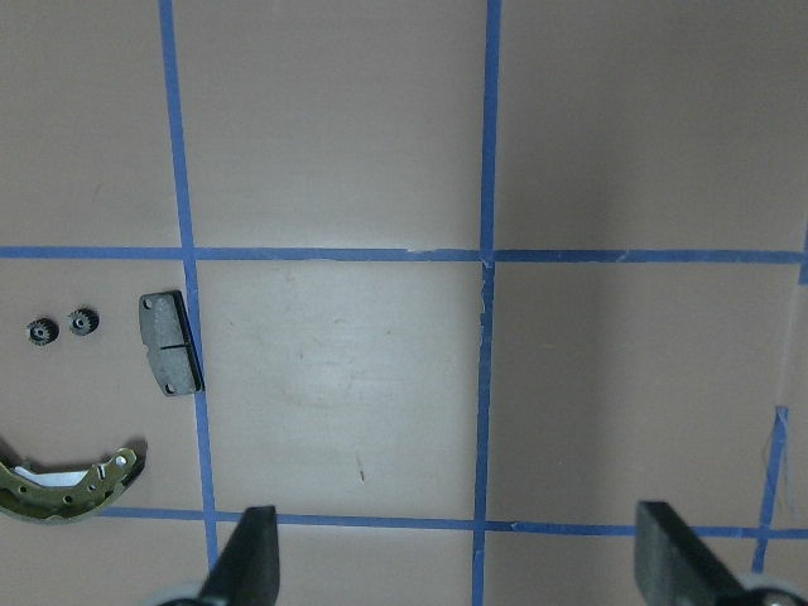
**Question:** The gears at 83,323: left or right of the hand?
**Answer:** Left

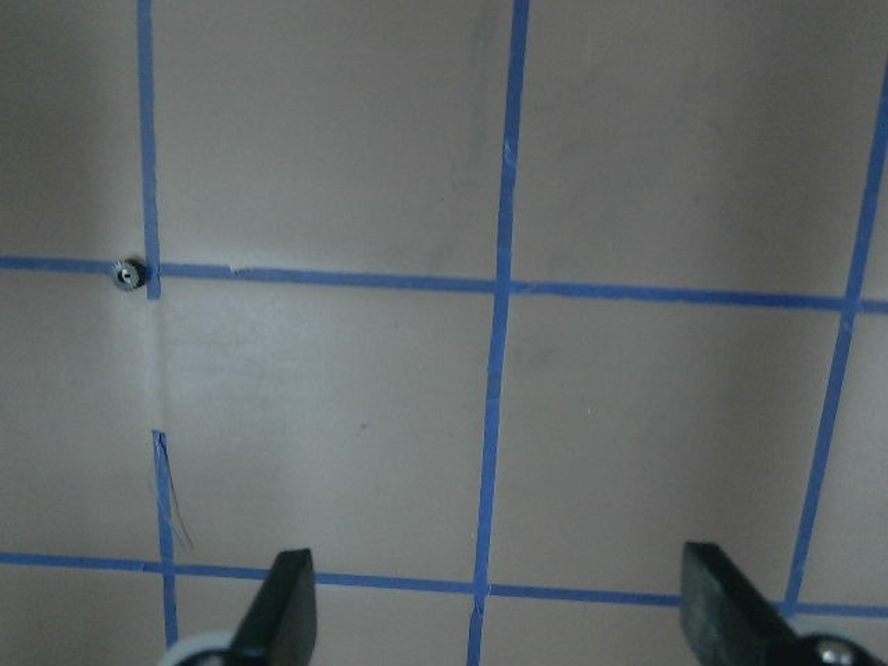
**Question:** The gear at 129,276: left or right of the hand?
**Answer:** Left

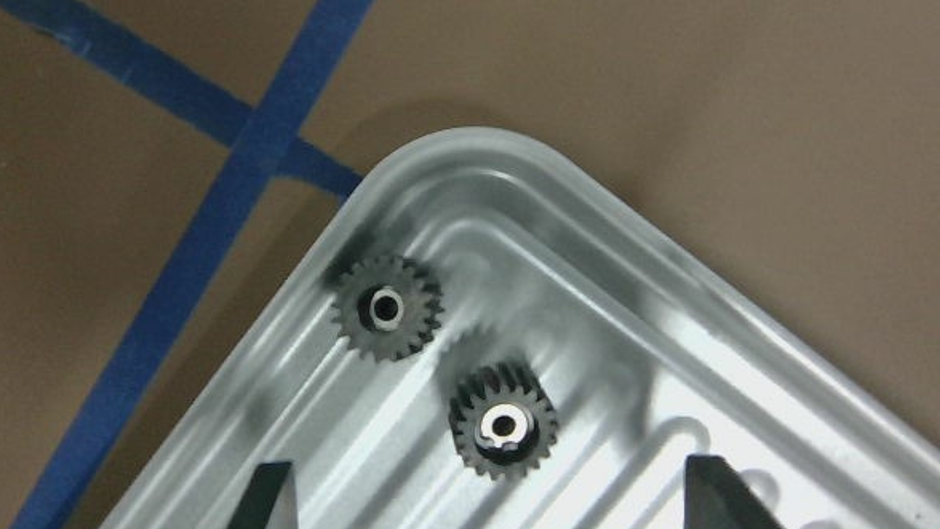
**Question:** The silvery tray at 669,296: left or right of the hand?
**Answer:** Right

